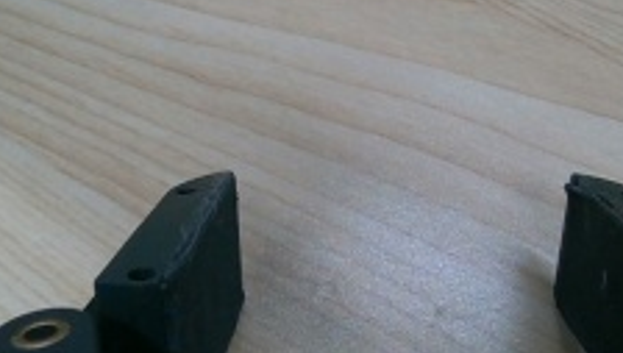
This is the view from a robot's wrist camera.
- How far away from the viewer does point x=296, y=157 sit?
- about 12.1 centimeters
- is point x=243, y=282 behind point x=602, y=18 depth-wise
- no
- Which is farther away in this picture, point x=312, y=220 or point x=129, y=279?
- point x=312, y=220
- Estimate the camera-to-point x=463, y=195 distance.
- about 11.5 centimeters
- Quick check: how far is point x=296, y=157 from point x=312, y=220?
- about 1.5 centimeters
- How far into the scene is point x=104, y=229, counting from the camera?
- about 11.5 centimeters
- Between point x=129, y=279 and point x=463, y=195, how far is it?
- about 7.2 centimeters
